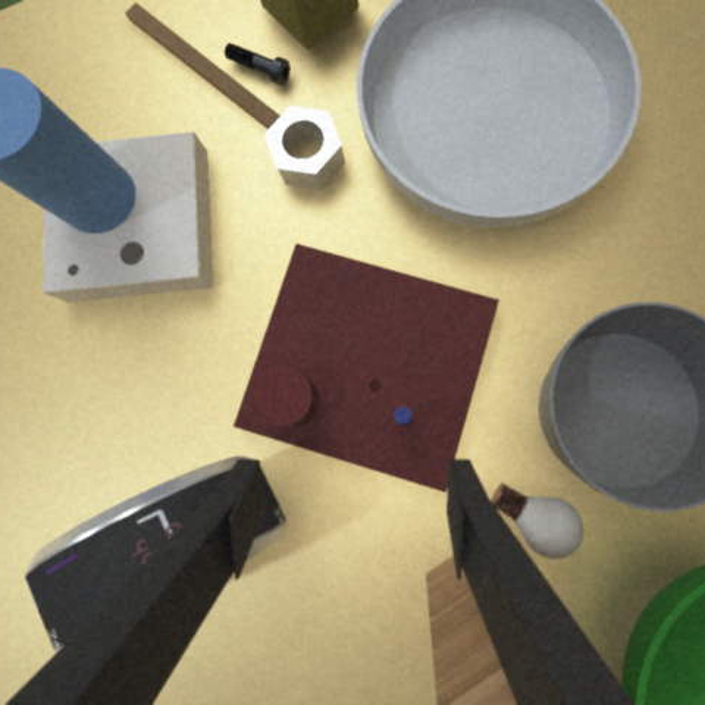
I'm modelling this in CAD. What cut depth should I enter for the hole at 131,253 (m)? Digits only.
0.015
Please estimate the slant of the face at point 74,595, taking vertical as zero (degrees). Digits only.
74
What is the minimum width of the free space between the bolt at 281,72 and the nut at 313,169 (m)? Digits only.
0.022
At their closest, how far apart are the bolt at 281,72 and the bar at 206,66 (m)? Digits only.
0.006
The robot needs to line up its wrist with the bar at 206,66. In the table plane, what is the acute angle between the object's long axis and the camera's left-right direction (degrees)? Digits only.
41
